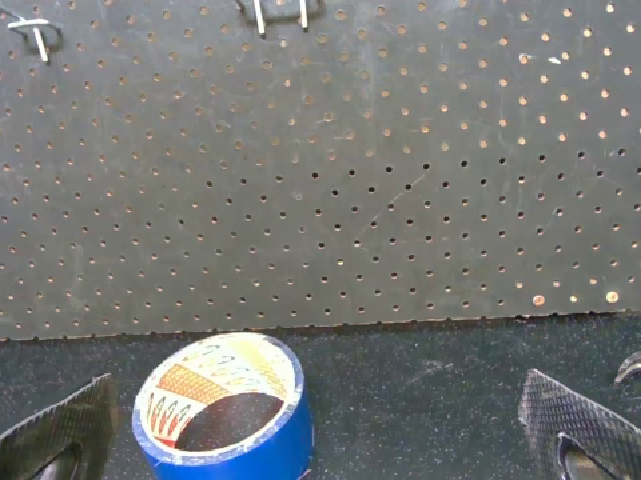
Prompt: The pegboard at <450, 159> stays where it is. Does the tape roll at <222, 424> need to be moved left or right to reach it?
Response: Right.

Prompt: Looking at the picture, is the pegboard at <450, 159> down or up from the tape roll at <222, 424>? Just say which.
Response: Up.

